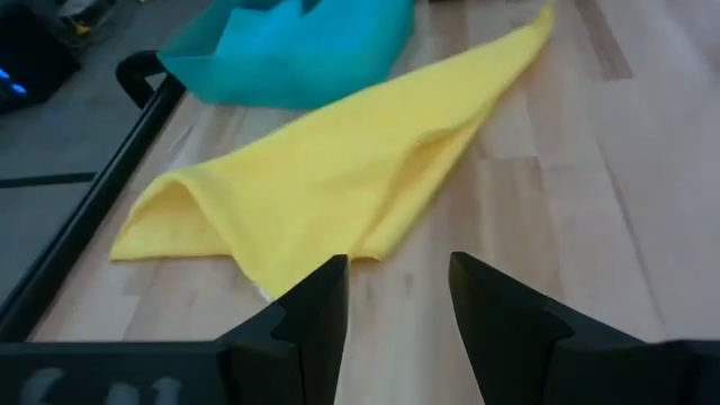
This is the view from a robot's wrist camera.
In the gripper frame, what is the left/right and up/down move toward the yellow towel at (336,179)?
Move 32 millimeters left and 23 millimeters down.
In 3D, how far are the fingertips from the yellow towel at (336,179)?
187 millimeters from the fingertips.
